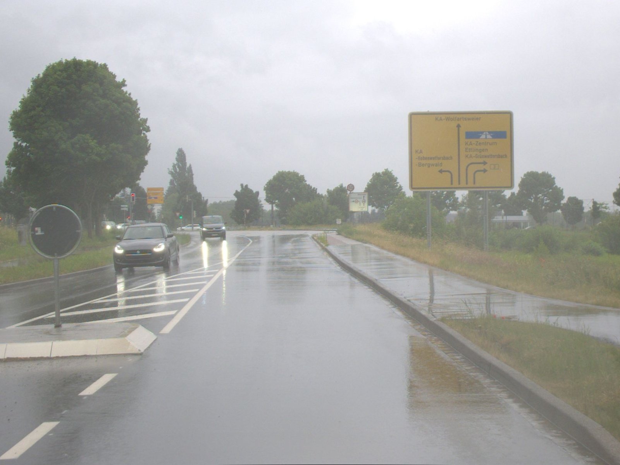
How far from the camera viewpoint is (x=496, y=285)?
25.9 m

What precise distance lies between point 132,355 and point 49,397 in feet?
3.31

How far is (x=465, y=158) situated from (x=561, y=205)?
364 centimetres

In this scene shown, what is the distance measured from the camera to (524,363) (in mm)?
13365

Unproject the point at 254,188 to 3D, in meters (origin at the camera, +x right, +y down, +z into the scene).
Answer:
(-1.94, -1.50, 45.99)

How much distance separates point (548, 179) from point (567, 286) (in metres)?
22.5

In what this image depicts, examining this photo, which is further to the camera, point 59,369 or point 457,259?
point 457,259

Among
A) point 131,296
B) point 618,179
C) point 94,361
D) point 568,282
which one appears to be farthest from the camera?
point 618,179

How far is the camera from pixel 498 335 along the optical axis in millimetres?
16095

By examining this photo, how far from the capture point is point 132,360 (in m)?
14.5

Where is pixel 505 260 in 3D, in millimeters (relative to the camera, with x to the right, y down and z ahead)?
(4775, 667, 32309)

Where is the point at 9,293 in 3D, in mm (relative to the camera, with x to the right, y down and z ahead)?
(-7159, 1430, 31663)

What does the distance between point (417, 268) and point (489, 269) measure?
14.9 meters

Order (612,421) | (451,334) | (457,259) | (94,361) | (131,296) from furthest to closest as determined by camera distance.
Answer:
(457,259), (131,296), (451,334), (94,361), (612,421)

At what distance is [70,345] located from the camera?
14.8 meters

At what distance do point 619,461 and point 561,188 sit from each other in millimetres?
37793

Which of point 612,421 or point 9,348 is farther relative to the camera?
point 9,348

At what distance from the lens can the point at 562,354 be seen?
525 inches

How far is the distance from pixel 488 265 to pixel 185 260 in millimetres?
13814

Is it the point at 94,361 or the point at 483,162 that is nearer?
the point at 94,361

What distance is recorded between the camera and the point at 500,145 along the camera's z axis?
150 feet

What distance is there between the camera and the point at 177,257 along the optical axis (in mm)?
42361

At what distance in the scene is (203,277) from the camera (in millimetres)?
33990
